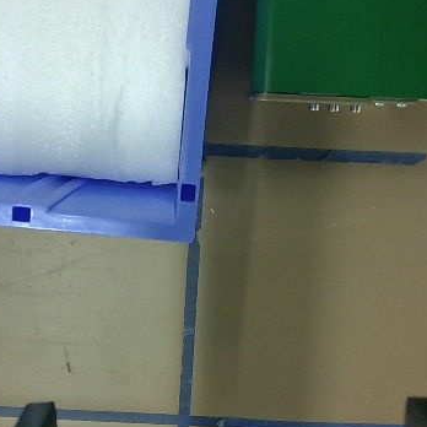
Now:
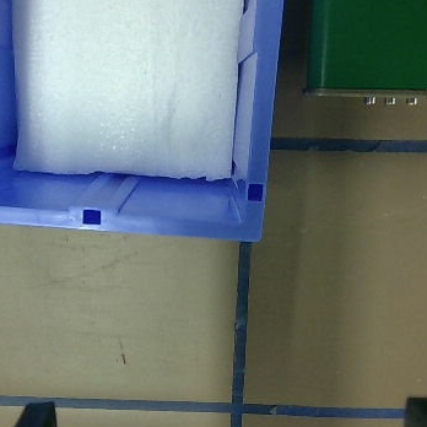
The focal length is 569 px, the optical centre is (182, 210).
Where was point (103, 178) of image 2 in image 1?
[47, 179]
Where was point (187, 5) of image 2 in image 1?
[134, 8]
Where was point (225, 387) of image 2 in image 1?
[171, 397]
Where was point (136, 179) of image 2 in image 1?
[81, 181]
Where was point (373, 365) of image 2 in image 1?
[322, 377]
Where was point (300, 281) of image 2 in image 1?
[248, 290]
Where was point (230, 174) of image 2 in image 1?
[175, 179]
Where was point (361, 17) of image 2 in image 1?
[303, 23]
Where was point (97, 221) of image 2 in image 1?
[26, 218]
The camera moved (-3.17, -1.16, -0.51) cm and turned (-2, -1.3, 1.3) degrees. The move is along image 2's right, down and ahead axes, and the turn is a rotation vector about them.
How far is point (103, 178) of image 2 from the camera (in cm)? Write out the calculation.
Same point in image 1: (47, 179)
Lens distortion: small
Without the rotation = (47, 179) rotated by (2, 1.3, -1.3) degrees = (59, 162)
Disparity in x = 59 − 103 = -44 px
Pixels from centre = 59 − 182 = -123 px
Depth = (focal length × move right − pixels from centre × move ahead) ÷ disparity = (569 × (-3.17) − (-123) × (-0.51)) ÷ (-44) = (-1803.73 − 62.73) ÷ (-44) = -1866.46 ÷ (-44) = 42.4 cm
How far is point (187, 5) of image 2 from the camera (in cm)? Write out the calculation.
Same point in image 1: (134, 8)
Lens distortion: small
Without the rotation = (134, 8) rotated by (2, 1.3, -1.3) degrees = (142, -13)
Disparity in x = 142 − 187 = -45 px
Pixels from centre = 142 − 182 = -40 px
Depth = (focal length × move right − pixels from centre × move ahead) ÷ disparity = (569 × (-3.17) − (-40) × (-0.51)) ÷ (-45) = (-1803.73 − 20.4) ÷ (-45) = -1824.13 ÷ (-45) = 40.5 cm
